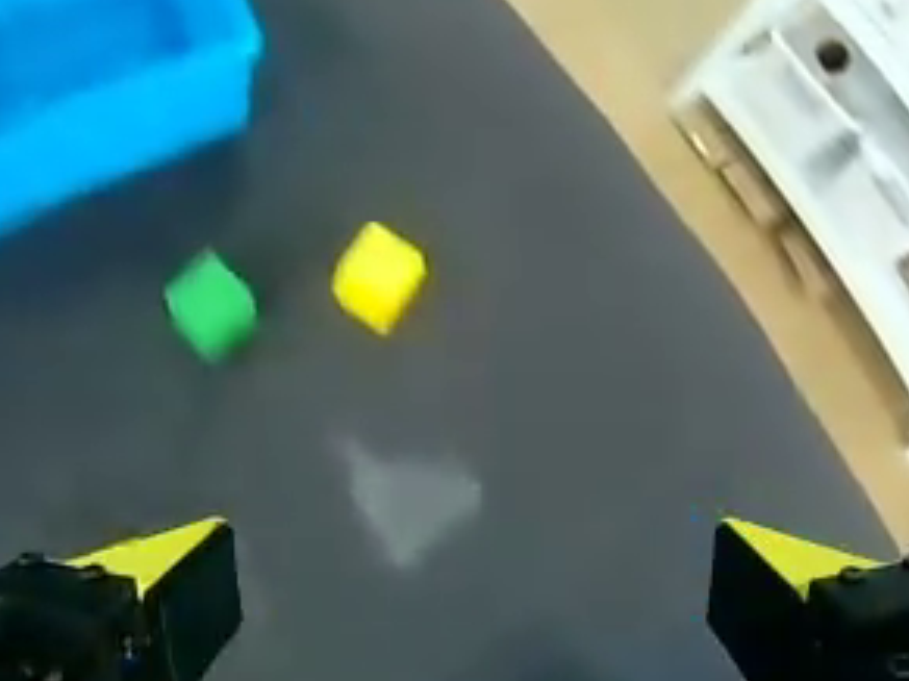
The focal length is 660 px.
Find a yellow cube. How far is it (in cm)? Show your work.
Location: (376, 276)
Edge pixels: (353, 313), (403, 238)
Size in the image = √((403 - 353)² + (313 - 238)²) = 90 px
Actual size ≈ 4.4 cm
Depth = focal length · actual size / size in the image = 660 · 4.4 / 90 = 32.3 cm
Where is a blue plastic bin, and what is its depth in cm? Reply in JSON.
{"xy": [64, 48], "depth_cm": 32.0}
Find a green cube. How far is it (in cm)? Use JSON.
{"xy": [210, 304], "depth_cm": 27.4}
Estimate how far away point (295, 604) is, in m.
0.26
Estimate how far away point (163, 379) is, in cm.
27.8
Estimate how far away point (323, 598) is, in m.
0.26
